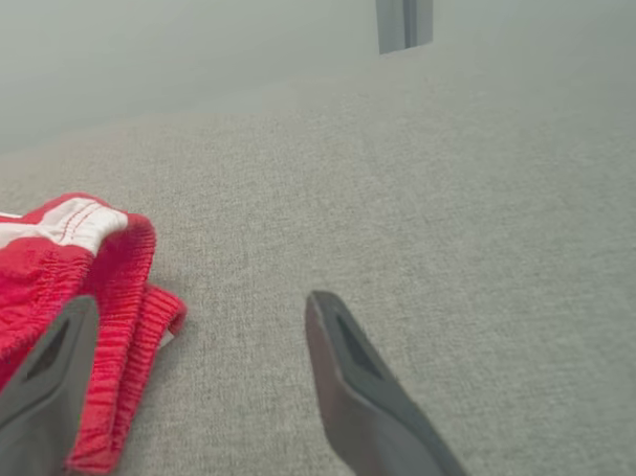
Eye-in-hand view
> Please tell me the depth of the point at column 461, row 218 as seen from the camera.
About 22.6 cm.
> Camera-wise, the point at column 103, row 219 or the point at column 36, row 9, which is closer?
The point at column 103, row 219.
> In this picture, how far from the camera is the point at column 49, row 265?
About 15.9 cm.
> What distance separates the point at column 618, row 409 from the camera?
About 16.0 cm.
